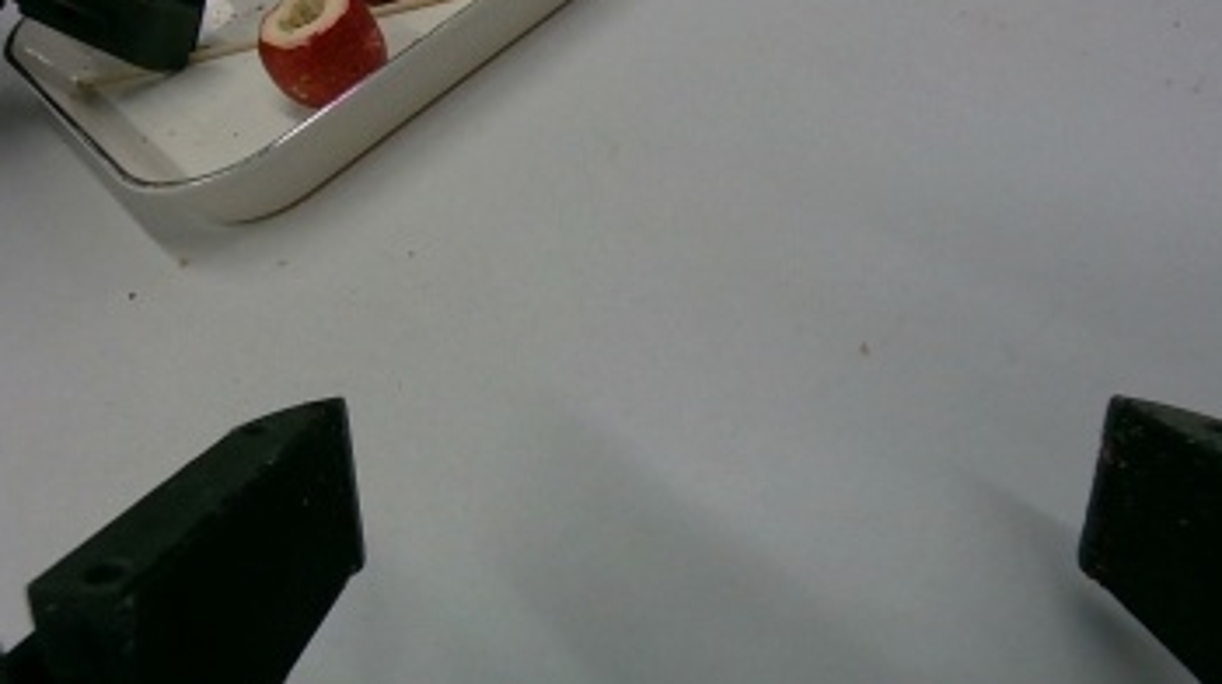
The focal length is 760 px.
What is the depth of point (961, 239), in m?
0.138
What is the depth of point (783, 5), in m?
0.189
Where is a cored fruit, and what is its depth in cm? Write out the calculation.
Position in the image: (322, 47)
Endpoints: (269, 75), (368, 9)
Apparent span = √((368 − 269)² + (75 − 9)²) = 119 px
True span ≈ 3.0 cm
Depth = focal length × true span ÷ apparent span = 760 × 3.0 ÷ 119 = 19.2 cm
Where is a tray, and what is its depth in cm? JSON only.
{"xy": [193, 137], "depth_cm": 20.6}
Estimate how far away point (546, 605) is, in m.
0.114
